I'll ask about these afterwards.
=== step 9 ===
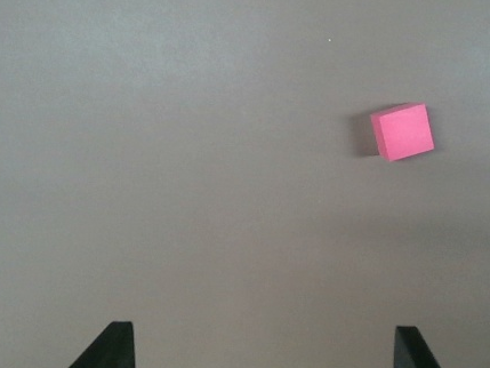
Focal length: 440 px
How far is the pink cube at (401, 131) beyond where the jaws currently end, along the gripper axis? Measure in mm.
Around 401 mm forward.

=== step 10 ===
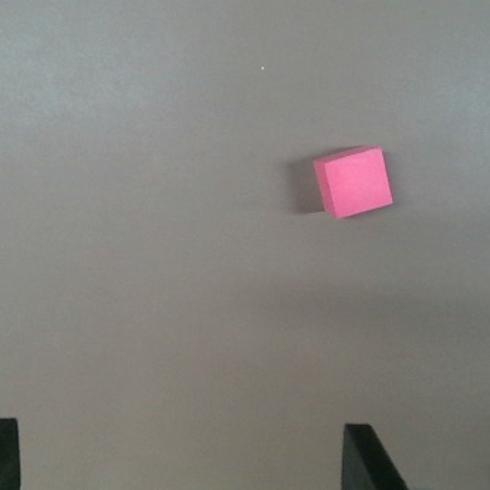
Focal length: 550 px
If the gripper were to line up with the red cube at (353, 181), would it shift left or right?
The answer is right.

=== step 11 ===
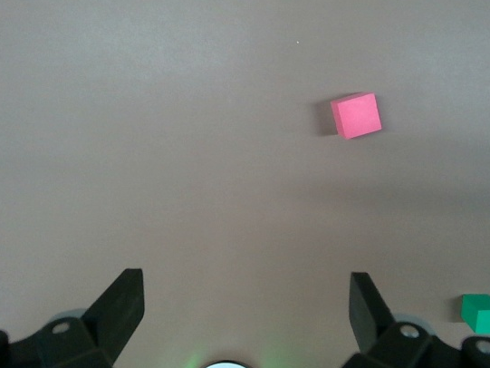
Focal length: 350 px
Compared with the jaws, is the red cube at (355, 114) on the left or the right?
I'm going with right.

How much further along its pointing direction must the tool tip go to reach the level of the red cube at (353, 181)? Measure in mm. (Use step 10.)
Approximately 401 mm.

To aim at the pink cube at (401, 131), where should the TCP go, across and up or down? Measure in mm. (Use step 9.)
Move 146 mm right and 92 mm up.

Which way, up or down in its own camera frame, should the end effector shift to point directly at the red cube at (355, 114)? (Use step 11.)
Shift up, then it points at the red cube at (355, 114).

